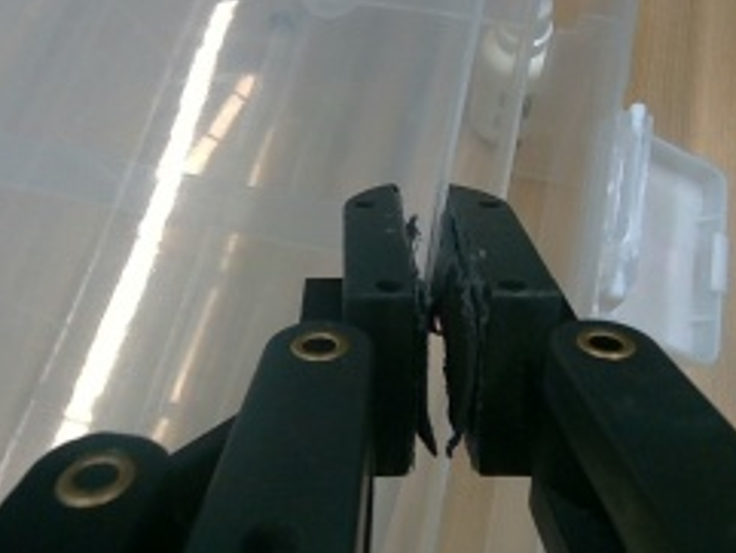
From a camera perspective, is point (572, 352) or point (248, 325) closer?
point (572, 352)

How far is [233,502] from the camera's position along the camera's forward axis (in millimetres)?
56

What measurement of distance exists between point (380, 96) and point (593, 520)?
0.18m

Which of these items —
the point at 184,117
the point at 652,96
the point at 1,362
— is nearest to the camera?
the point at 1,362

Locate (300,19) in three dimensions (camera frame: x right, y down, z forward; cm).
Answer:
(-2.5, -9.5, 24.2)

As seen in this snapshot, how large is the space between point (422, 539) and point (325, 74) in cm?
17.0

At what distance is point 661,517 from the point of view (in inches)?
2.08

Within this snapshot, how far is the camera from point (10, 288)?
0.702 feet

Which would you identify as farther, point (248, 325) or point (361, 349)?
point (248, 325)

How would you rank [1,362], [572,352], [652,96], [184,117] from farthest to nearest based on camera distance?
[652,96], [184,117], [1,362], [572,352]

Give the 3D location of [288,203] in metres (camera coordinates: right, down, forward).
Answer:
(-0.027, -0.025, 0.224)

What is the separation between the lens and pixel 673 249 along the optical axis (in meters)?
0.21

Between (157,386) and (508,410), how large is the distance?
150mm

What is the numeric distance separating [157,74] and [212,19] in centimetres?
2.9

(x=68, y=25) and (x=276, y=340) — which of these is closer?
(x=276, y=340)

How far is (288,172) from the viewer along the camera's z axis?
22.7 centimetres

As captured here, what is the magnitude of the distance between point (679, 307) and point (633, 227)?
0.142 feet

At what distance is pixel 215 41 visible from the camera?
9.45 inches

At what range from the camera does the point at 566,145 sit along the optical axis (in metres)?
0.30

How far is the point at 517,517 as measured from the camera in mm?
241

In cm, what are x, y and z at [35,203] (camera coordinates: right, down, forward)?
(-11.2, -2.5, 22.2)

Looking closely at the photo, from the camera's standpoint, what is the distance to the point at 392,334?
85 mm

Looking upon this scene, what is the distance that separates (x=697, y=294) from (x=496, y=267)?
0.15 metres
